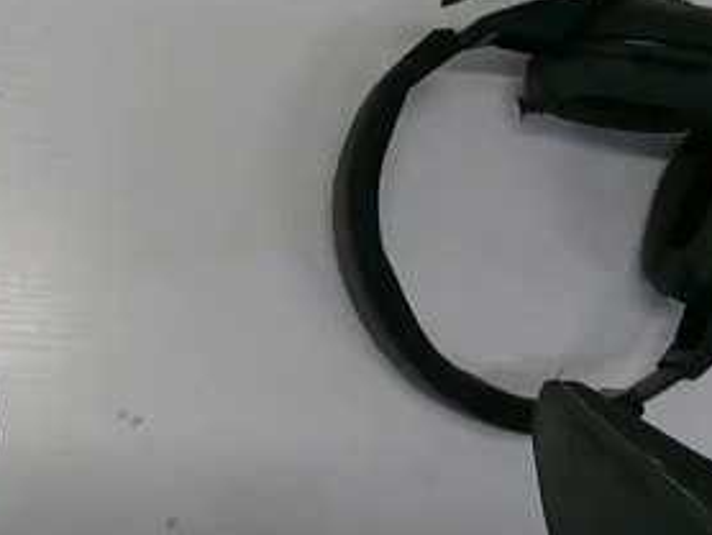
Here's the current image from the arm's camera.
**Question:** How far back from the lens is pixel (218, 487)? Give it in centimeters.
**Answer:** 36.7

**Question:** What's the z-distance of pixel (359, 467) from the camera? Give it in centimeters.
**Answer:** 38.6

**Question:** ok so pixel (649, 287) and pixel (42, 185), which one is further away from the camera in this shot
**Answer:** pixel (649, 287)

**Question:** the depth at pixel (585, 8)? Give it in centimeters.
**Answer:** 38.2

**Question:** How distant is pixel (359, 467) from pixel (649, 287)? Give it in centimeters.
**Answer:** 15.0

